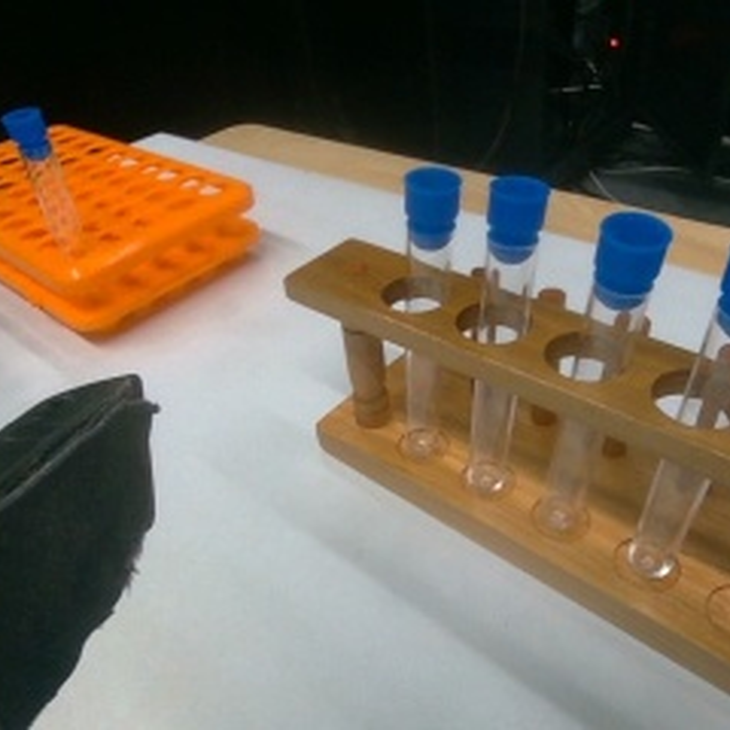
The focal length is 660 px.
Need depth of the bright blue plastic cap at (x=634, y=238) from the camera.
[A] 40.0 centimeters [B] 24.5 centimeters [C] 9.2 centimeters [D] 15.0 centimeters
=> D
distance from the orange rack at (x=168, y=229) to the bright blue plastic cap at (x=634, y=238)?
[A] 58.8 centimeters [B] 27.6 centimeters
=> B
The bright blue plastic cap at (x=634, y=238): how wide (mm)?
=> 14 millimeters
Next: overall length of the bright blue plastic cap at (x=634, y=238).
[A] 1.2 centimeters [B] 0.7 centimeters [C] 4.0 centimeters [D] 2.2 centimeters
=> D
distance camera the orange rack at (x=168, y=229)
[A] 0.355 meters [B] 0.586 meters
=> A
